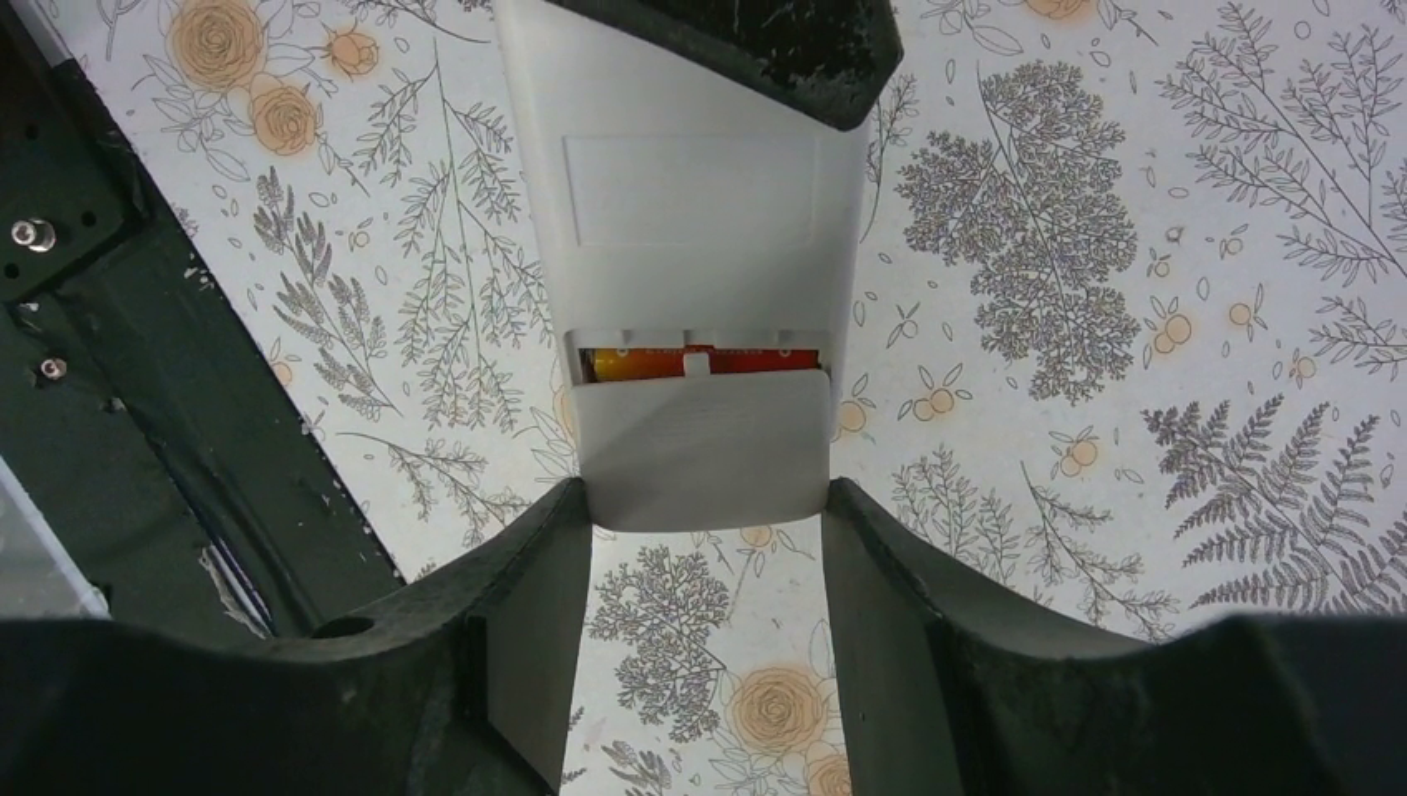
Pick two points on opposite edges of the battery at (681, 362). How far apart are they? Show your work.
Actual size: about 4.3 cm
Edge pixels: (586, 365), (818, 358)
Apparent size = sqrt((818 - 586)^2 + (365 - 358)^2) = 232 px
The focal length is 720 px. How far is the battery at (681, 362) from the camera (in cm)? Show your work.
Depth = focal length * actual size / apparent size = 720 * 4.3 / 232 = 13.3 cm
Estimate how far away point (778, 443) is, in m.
0.140
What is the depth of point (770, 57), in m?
0.089
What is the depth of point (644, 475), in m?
0.143
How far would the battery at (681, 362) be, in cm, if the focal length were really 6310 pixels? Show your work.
Depth = focal length * actual size / apparent size = 6310 * 4.3 / 232 = 117.0 cm
